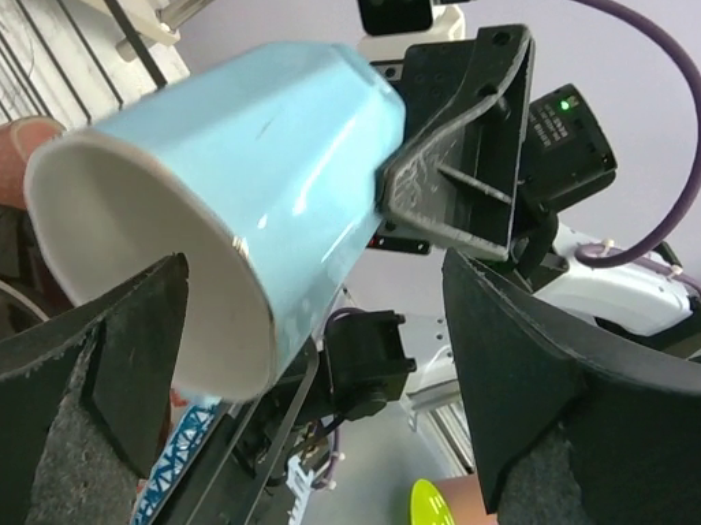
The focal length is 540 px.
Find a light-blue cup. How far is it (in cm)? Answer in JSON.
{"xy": [239, 168], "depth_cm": 12.0}
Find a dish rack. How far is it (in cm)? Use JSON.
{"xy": [18, 49], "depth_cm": 46.4}
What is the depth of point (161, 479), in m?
0.344
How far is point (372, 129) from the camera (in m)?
0.164
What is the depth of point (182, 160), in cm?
11.2
